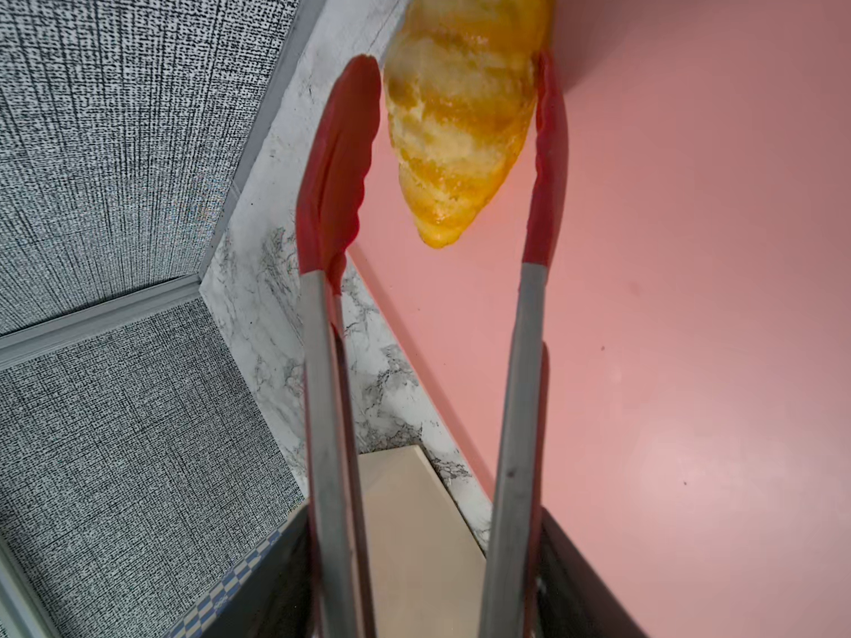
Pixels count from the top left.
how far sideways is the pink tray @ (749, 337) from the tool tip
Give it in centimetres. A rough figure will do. 12 cm to the right.
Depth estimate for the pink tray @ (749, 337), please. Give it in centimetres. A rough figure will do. About 14 cm.
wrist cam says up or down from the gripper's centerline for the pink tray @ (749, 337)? Up.
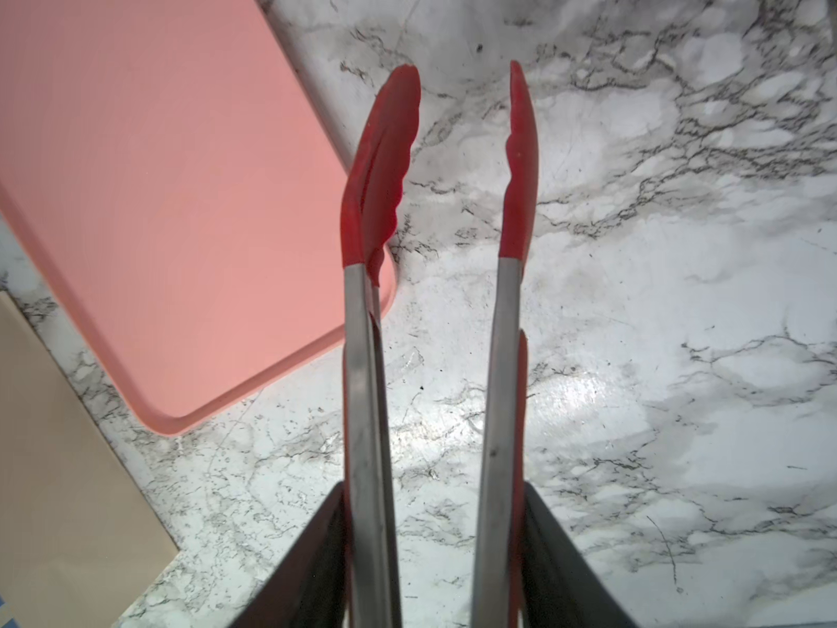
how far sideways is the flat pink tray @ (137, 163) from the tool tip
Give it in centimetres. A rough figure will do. 21 cm to the left.
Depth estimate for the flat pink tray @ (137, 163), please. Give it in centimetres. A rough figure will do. About 26 cm.
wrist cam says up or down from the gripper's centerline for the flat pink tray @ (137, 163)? Up.
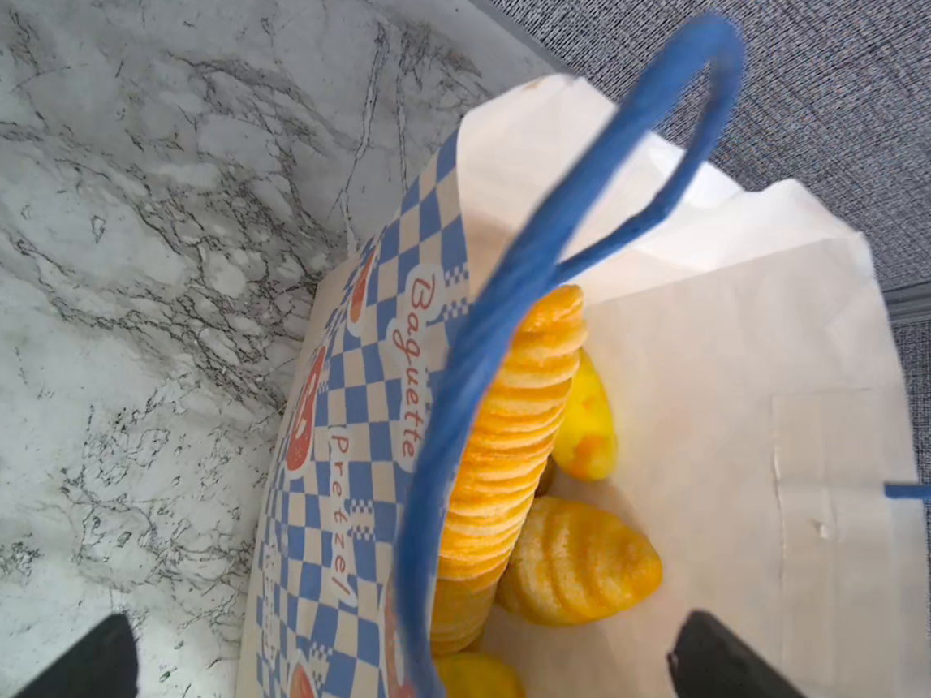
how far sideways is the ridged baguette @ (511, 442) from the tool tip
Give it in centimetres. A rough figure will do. 5 cm to the right.
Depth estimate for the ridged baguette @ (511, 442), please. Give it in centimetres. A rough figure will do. About 25 cm.
